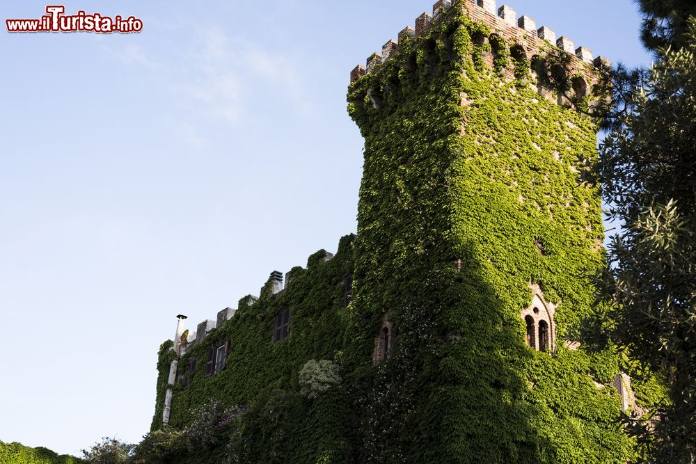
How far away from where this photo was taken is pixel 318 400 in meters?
21.8

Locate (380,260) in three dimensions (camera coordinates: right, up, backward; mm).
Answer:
(963, -849, -23578)

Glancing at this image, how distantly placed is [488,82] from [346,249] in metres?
7.57

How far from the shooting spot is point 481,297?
67.3 ft

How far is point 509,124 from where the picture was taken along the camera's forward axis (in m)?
25.1

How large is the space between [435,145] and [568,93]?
651cm

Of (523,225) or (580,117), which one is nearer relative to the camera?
(523,225)

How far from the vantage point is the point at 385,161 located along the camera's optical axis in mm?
25781

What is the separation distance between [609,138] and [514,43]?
11.2 m

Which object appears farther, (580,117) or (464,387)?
(580,117)

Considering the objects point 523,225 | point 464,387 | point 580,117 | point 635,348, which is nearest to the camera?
point 635,348

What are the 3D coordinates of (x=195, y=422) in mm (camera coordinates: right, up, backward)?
(-5493, -6888, -28609)

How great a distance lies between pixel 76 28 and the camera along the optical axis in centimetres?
2456

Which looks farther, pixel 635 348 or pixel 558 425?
pixel 558 425

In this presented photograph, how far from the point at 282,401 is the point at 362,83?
11802 millimetres

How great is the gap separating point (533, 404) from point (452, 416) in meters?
2.37

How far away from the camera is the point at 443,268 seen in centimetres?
2112

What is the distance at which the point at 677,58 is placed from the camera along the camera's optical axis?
1570cm

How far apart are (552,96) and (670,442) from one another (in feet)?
51.2

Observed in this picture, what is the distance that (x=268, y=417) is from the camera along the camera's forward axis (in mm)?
23484

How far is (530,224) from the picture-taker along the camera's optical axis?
2314 centimetres

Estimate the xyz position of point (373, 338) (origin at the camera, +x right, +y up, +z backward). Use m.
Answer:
(0.72, -3.01, -22.39)

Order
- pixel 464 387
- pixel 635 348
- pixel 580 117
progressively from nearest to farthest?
pixel 635 348 < pixel 464 387 < pixel 580 117
